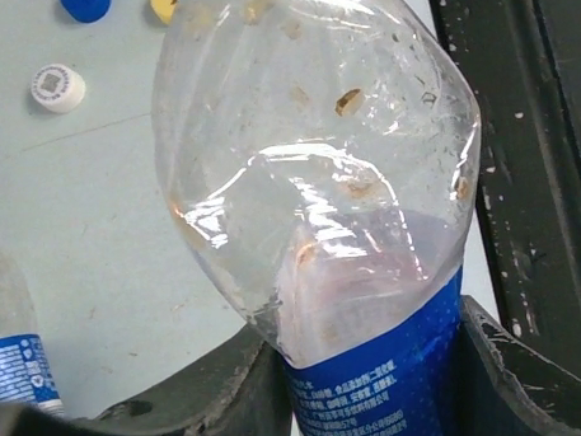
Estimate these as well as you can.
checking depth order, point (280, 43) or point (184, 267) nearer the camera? point (280, 43)
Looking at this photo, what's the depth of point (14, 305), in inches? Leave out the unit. 13.4
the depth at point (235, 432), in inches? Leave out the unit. 3.4
